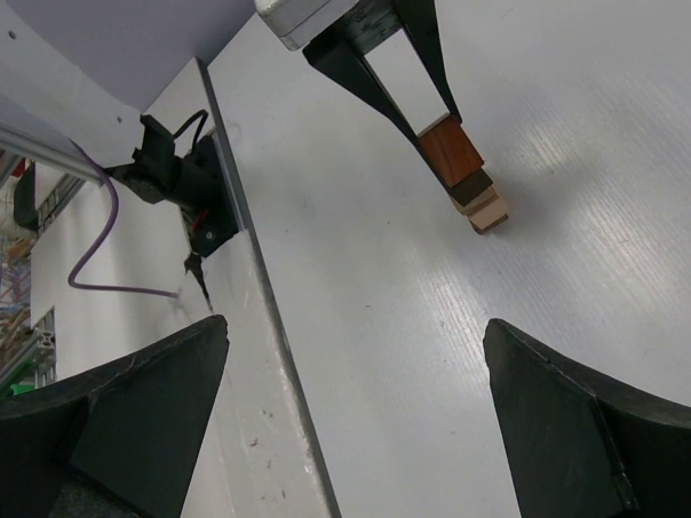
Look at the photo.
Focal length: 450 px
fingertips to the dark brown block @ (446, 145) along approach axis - 7 inches
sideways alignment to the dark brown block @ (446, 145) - right by 2 inches
